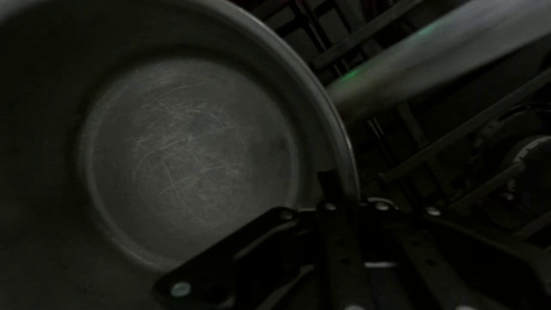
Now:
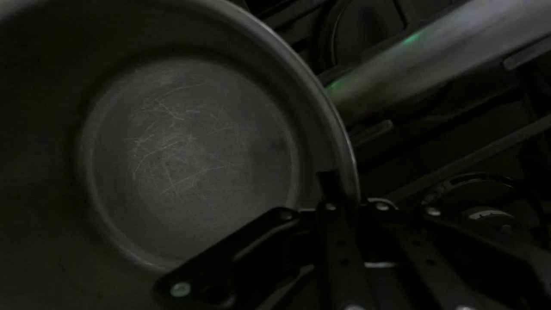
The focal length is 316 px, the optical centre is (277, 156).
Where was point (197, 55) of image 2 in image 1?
moved
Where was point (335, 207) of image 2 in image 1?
on the gripper
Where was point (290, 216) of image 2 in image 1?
on the gripper
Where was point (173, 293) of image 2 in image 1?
on the gripper
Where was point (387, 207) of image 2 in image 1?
on the gripper
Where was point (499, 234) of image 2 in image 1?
on the gripper
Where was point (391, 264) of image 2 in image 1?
on the gripper
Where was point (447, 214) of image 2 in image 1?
on the gripper
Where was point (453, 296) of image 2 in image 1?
on the gripper
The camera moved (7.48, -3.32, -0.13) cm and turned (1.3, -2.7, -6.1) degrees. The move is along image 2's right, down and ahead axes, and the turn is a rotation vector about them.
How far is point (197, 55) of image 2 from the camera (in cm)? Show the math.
In image 1: it moved, so can't triangulate
Estimated depth ~ 20.1 cm
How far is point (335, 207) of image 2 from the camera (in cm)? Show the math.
In image 1: it moves with the camera, so can't triangulate
Estimated depth ~ 12.7 cm
